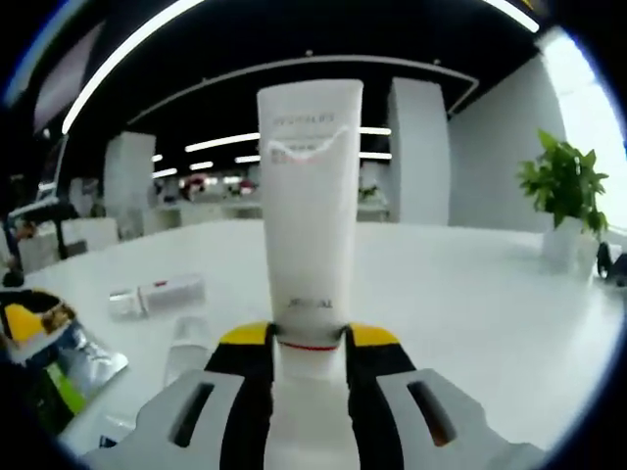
> Please work out how wide the white tube is. Use m.
0.046
> How far does the white tube lie from the point of view of this shot? Use m.
0.090
